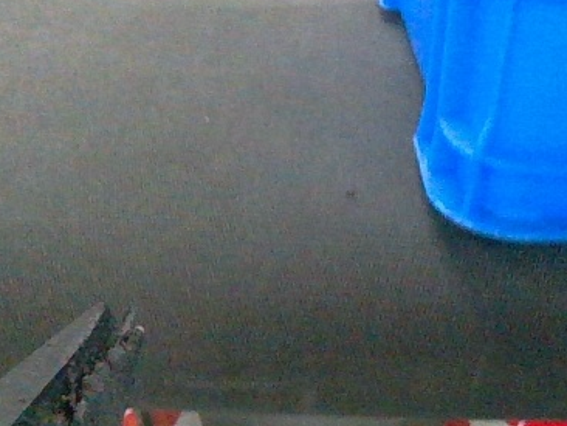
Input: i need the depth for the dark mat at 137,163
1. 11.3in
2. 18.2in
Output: 1
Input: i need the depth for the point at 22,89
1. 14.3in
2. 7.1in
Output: 1
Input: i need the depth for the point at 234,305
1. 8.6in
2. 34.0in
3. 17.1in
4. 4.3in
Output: 1
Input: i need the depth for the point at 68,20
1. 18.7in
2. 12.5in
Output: 1
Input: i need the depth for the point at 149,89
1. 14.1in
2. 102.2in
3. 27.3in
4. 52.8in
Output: 1
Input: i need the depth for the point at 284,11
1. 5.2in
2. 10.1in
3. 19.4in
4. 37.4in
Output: 3
